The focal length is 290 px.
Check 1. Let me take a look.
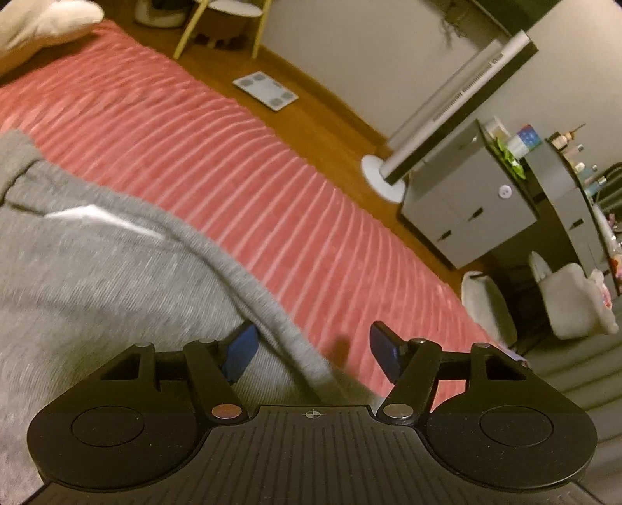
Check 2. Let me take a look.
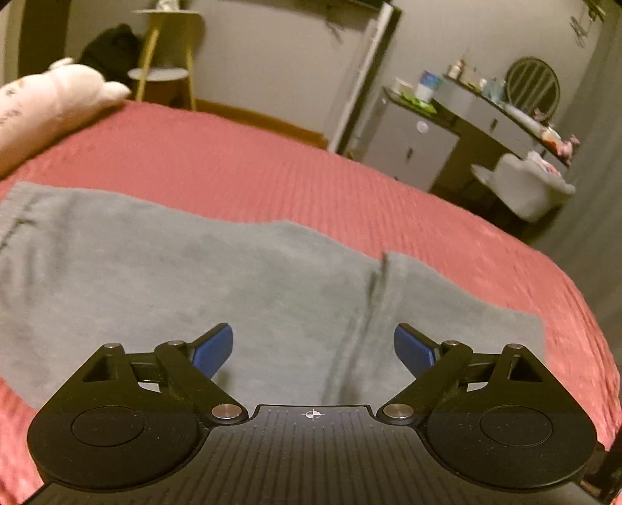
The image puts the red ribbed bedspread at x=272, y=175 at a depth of 39.5 centimeters.
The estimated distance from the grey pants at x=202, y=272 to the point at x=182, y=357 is 14.5 centimeters.
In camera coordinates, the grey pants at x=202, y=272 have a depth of 22.0 centimeters.
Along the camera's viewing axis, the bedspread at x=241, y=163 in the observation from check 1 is 20.3 centimeters out.
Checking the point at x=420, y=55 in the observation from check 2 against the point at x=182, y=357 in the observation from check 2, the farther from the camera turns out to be the point at x=420, y=55 in the observation from check 2.
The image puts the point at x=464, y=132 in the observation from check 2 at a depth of 121.7 centimeters.
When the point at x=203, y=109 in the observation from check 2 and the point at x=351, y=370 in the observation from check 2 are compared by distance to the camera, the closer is the point at x=351, y=370 in the observation from check 2.
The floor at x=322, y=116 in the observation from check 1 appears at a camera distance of 130.0 centimeters.
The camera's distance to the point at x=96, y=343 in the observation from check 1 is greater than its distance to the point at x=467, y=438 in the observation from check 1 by 3.8 centimeters.
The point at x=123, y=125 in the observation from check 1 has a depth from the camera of 16.1 centimeters.
